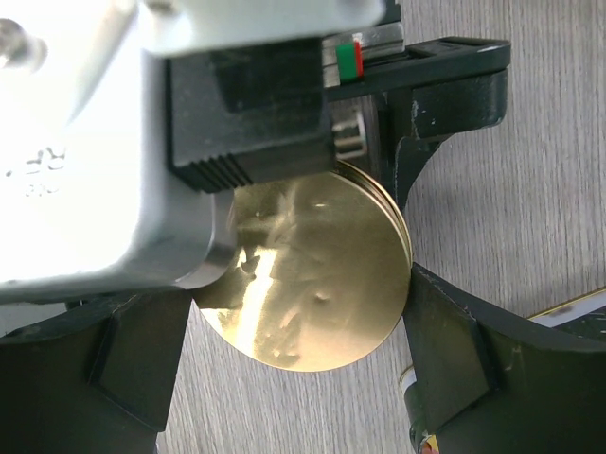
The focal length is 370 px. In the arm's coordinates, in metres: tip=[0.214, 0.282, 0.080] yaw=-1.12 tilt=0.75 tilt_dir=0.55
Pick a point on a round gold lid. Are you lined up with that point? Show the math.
Round gold lid: pixel (310, 295)
Going straight down, the gripper lands at: (297, 271)
Error right in the picture ≈ 0.007 m
Error up in the picture ≈ -0.001 m
Picture right, in the arm's axes = (cos(yaw), sin(yaw)) = (cos(-1.12), sin(-1.12)) = (0.436, -0.900)
Picture up, in the arm's axes = (-sin(yaw), cos(yaw)) = (0.900, 0.436)
Move = error right × picture right + error up × picture up = 0.007 × (0.436, -0.900) + (-0.001) × (0.900, 0.436) = (0.002, -0.007) m
Goal = tip + move = (0.214, 0.282) + (0.002, -0.007) = (0.216, 0.275) m
Length of the move = √(0.002² + (-0.007)²) = 0.007 m
Lined up (within 0.02 m)? 0.007 < 0.02, so yes
